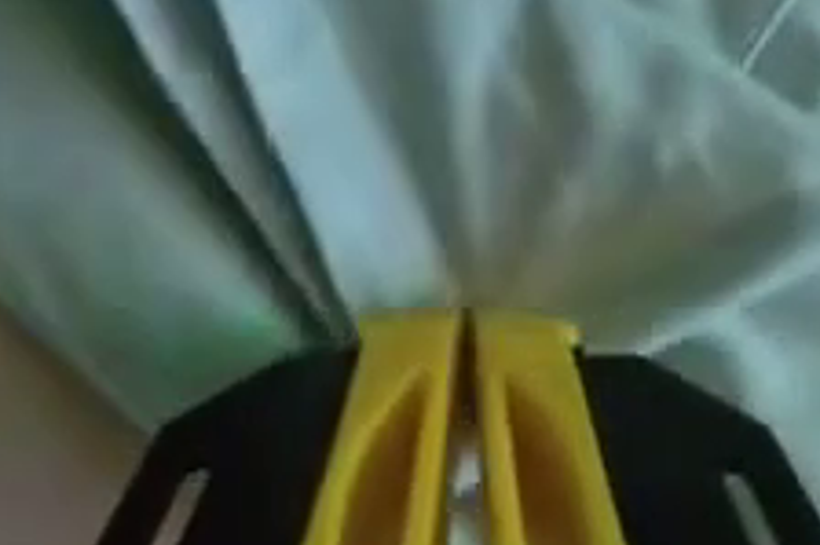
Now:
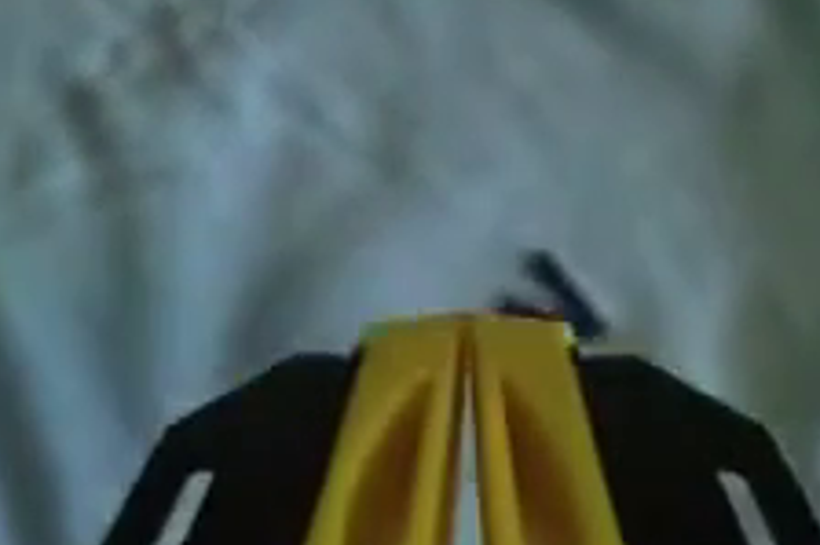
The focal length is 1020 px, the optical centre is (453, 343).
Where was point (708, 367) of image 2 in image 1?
out of view
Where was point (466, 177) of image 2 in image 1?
out of view
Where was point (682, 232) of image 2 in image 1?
out of view
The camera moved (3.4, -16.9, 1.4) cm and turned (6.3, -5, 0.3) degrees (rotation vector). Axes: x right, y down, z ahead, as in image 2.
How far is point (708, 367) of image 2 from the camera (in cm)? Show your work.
Match in image 1: out of view, so can't triangulate
Depth by eye ≈ 21.0 cm
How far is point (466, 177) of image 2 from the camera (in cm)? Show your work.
Match in image 1: out of view, so can't triangulate
Depth by eye ≈ 22.3 cm
